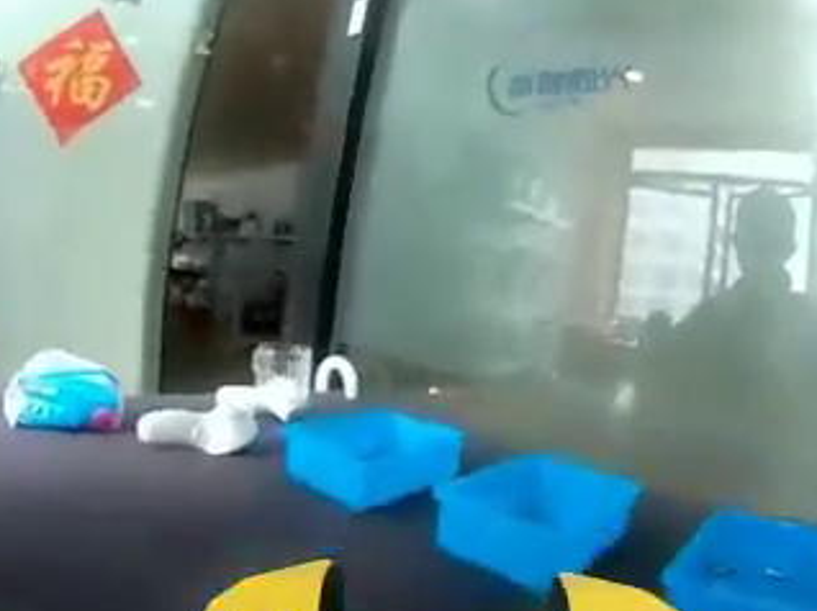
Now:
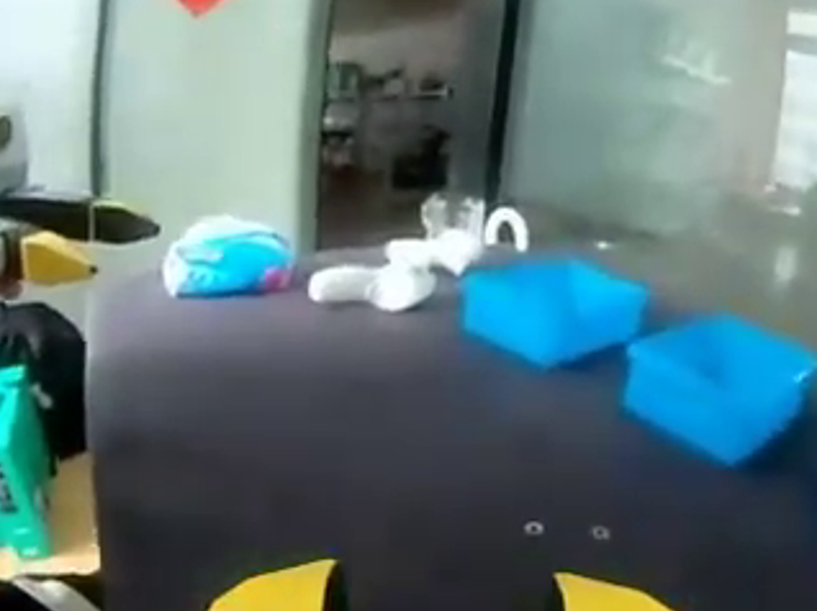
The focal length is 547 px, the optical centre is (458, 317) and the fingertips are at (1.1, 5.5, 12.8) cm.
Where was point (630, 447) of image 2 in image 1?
[440, 583]
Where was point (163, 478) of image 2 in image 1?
out of view
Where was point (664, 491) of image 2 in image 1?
out of view
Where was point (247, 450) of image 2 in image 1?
[73, 582]
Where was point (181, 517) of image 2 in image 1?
out of view
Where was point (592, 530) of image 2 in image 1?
out of view
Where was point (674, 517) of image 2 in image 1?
out of view
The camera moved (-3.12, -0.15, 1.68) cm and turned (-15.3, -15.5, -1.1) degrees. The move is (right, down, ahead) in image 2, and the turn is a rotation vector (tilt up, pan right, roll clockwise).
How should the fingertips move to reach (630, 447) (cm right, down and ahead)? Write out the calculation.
Match in image 1: (440, 583)
Lens distortion: too large to triangulate
Estimated depth ≈ 36.3 cm
Right of the camera ≈ 12.1 cm
Down from the camera ≈ 9.2 cm
Offset = (right, down, depth) - fingertips = (12.1, 9.2, 36.3) - (1.1, 5.5, 12.8) = (11.0, 3.7, 23.5) cm
Is that point where the fingertips would close? no
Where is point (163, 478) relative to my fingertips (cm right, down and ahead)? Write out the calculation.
Match in image 1: out of view, so can't triangulate
Estimated depth ≈ 27.6 cm
Right of the camera ≈ -17.3 cm
Down from the camera ≈ 9.4 cm
Offset = (right, down, depth) - fingertips = (-17.3, 9.4, 27.6) - (1.1, 5.5, 12.8) = (-18.4, 3.9, 14.8) cm
Is that point where the fingertips would close? no
